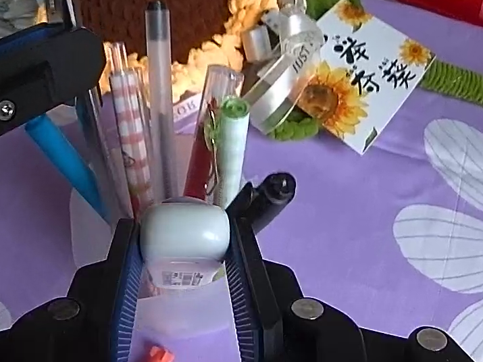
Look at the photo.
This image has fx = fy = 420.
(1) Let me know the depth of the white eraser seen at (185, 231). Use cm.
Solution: 10.5 cm
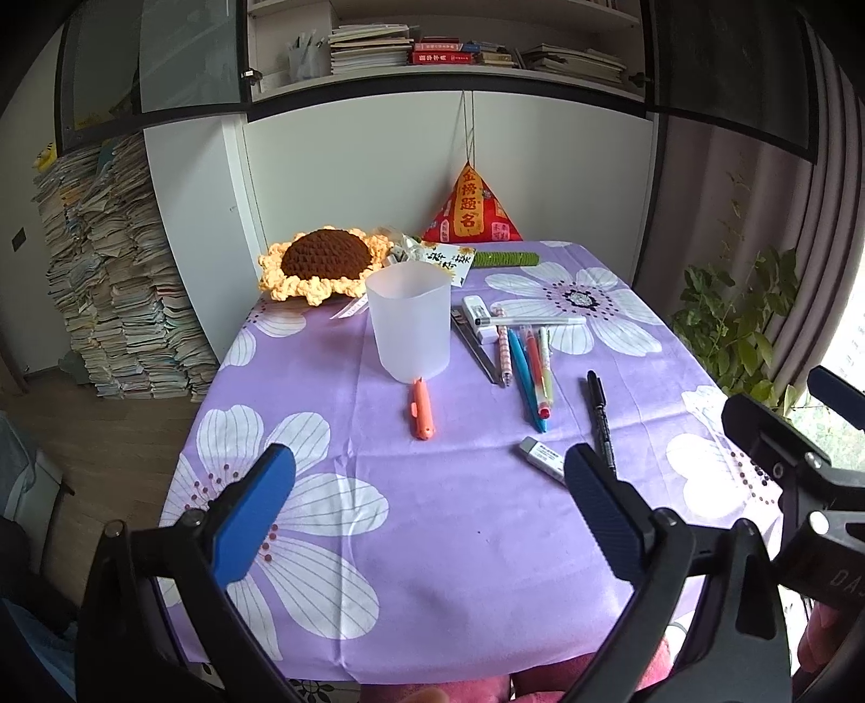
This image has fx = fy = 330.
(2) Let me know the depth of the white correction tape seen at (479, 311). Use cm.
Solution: 38.0 cm
